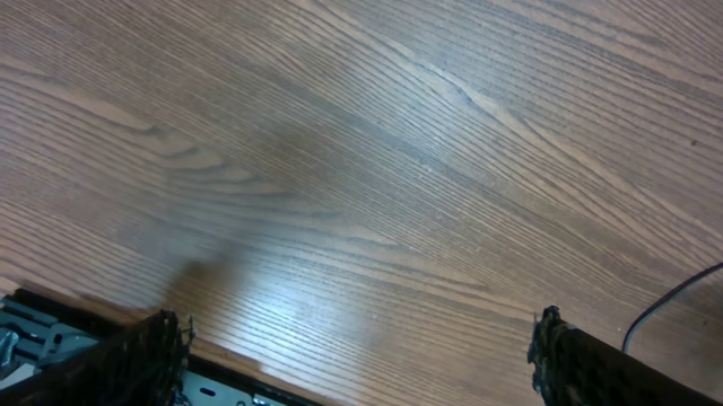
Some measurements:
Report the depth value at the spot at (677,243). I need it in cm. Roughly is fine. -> 39 cm
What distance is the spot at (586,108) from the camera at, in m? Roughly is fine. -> 0.35 m
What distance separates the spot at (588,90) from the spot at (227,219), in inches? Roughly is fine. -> 14 in
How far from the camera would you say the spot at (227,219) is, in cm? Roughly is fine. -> 35 cm
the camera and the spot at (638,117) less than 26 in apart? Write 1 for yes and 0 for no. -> 1
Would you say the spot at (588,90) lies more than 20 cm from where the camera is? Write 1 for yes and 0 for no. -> 1
